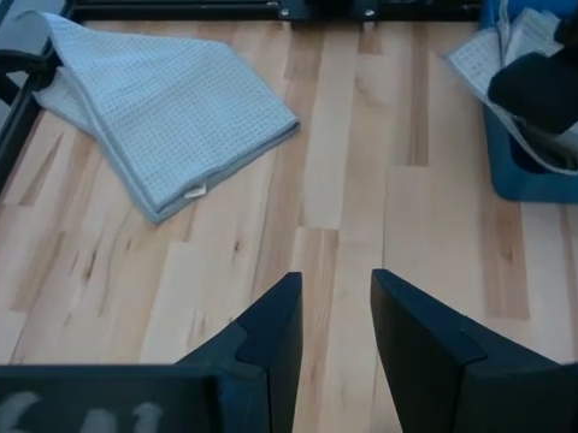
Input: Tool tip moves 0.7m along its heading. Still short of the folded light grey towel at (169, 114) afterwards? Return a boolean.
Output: false
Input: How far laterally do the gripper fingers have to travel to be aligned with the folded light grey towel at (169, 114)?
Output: left by 0.170m
